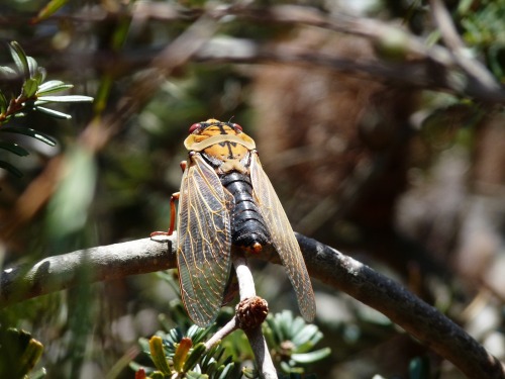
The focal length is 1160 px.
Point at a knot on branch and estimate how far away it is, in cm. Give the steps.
Position in the image: (251, 312)
Edges: (239, 326), (263, 299)
Apparent size = sqrt((263 - 239)^2 + (326 - 299)^2) = 36 px
Physical size ≈ 1.1 cm
Depth = focal length * physical size / apparent size = 1160 * 1.1 / 36 = 35.4 cm
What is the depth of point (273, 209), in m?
0.446
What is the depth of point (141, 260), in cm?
38.6
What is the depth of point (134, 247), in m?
0.385
